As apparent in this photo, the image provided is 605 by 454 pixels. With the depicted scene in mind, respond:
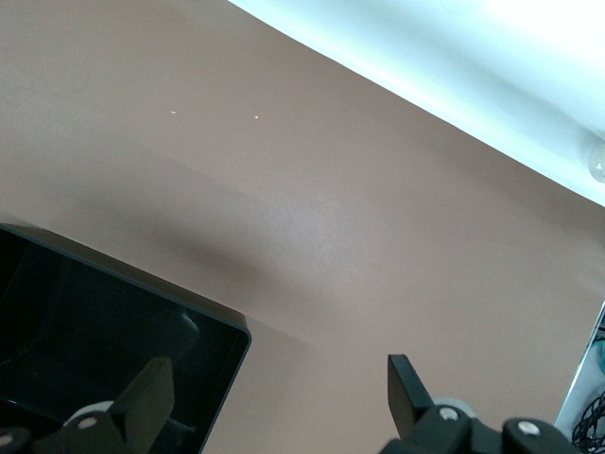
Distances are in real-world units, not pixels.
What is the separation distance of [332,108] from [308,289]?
262 millimetres

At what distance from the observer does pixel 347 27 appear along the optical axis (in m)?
0.524

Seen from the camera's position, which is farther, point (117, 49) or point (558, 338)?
point (558, 338)

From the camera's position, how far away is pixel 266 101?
1.686 ft

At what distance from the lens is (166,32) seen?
500mm

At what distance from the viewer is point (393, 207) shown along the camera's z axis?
1.750ft

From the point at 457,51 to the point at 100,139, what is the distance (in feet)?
1.704

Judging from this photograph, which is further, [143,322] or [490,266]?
[490,266]

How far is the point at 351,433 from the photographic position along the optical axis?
1.714 ft

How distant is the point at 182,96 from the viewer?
0.501 meters

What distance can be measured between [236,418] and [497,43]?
2.083ft

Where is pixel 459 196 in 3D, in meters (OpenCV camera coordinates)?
(0.232, -0.048, 0.545)

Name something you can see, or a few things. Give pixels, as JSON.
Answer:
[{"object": "box", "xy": [123, 273]}]

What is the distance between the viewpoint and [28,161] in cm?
47.7

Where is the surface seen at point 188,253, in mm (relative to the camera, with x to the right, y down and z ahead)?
(-159, 34, 500)

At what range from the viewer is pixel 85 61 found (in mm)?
487

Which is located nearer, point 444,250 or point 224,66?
point 224,66

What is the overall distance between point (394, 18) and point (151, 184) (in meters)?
0.414
